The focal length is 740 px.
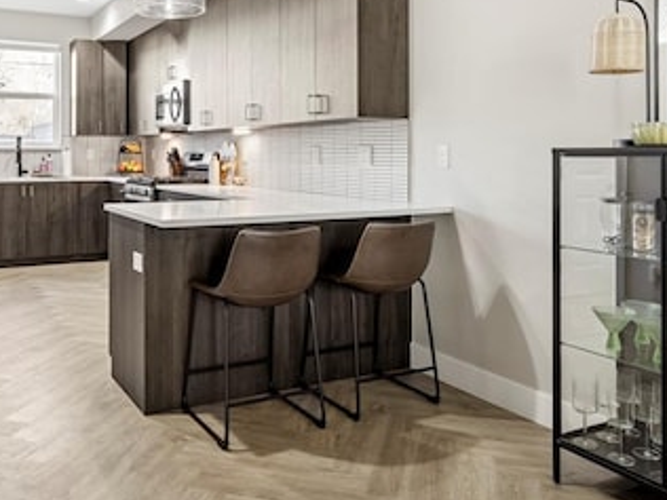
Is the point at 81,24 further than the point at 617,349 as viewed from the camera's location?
Yes

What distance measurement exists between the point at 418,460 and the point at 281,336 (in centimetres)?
104

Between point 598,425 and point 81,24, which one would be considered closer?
point 598,425

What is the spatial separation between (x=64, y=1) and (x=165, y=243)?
5008 millimetres

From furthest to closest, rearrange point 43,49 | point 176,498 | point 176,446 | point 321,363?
point 43,49
point 321,363
point 176,446
point 176,498

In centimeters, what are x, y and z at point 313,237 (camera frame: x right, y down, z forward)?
(-9, -6, 320)

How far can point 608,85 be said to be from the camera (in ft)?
10.1

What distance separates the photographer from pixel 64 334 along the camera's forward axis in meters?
4.68

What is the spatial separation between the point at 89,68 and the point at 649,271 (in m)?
6.77

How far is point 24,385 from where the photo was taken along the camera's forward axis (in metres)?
3.67

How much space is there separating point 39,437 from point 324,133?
281 cm

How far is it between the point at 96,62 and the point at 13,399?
5401 mm

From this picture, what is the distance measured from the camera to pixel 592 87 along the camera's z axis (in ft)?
10.3

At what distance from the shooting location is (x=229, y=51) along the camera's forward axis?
5581 millimetres

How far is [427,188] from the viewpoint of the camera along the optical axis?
13.5 ft

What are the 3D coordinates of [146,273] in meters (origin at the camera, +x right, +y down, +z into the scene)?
(-0.86, 0.11, 3.30)

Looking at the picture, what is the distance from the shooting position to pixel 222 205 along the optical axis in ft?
13.0

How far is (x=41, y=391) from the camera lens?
359cm

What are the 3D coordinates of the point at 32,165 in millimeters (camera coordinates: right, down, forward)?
(-3432, -959, 8039)

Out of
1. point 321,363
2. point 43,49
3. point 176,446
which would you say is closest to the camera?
point 176,446

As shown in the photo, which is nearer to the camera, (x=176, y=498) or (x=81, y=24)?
(x=176, y=498)

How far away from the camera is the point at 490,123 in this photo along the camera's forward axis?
144 inches

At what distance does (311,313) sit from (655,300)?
1474 mm
